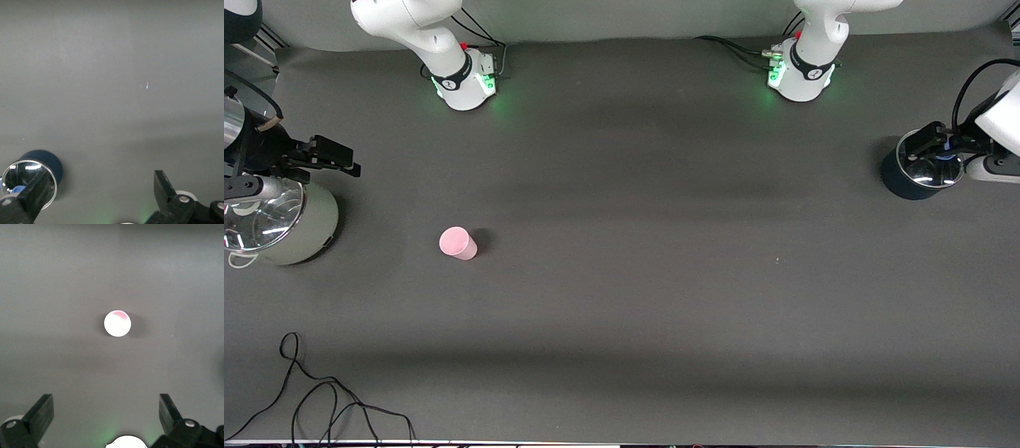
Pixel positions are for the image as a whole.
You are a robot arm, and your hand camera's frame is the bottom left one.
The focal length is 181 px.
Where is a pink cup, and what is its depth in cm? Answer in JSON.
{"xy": [117, 323], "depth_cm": 56.2}
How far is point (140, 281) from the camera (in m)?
0.562
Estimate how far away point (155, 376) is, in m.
0.638
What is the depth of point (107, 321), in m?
0.567
